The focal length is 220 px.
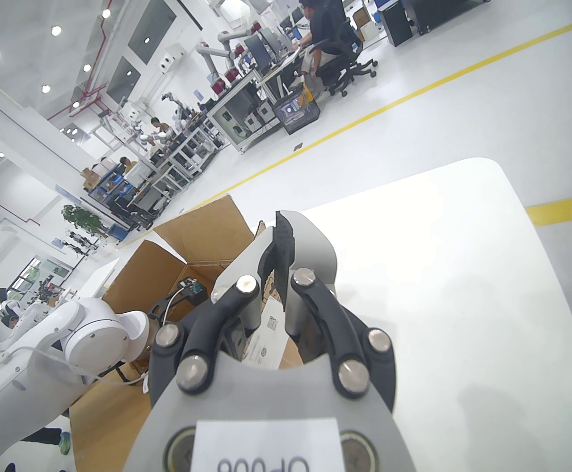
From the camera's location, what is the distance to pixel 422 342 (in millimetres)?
283

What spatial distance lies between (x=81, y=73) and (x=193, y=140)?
132.21 inches

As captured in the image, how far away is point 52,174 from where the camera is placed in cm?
453.5

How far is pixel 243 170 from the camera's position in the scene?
3.302 metres

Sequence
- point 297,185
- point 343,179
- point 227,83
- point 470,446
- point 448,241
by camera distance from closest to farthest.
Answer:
point 470,446 < point 448,241 < point 343,179 < point 297,185 < point 227,83

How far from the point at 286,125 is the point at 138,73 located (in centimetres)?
529.7

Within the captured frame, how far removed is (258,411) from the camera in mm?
49

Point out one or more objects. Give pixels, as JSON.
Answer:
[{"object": "box", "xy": [202, 232]}]

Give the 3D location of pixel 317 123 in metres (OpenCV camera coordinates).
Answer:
(0.474, -1.322, 2.631)

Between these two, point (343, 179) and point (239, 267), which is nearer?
point (239, 267)

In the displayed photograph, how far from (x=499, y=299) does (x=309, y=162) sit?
204.4 cm

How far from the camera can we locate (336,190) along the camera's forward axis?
1612 millimetres

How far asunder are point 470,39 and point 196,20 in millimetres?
5545

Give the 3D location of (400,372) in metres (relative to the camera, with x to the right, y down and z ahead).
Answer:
(0.163, 0.194, 0.277)

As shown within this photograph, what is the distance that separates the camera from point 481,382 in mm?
221

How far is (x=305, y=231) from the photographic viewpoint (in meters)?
0.109

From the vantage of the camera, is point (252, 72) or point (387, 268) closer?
point (387, 268)

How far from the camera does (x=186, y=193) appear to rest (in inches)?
190.22
